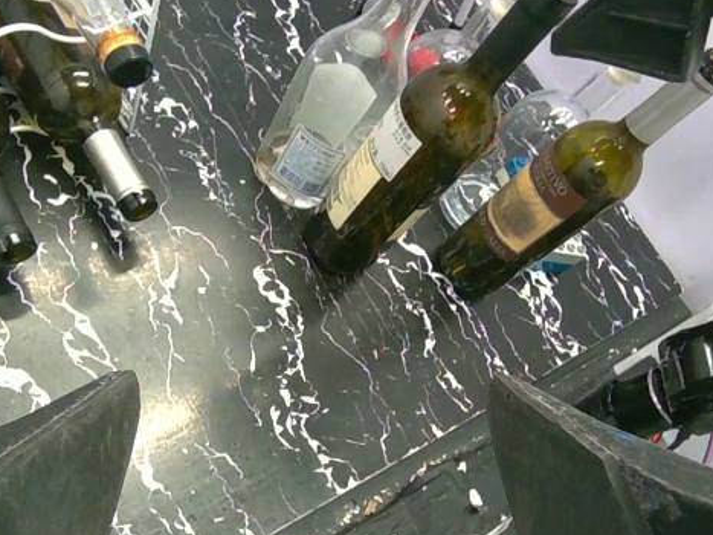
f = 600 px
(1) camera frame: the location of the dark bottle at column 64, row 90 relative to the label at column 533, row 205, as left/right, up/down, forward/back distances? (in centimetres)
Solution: Left: 37.1 centimeters, up: 7.5 centimeters, back: 6.2 centimeters
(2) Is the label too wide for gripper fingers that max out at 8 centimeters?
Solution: No
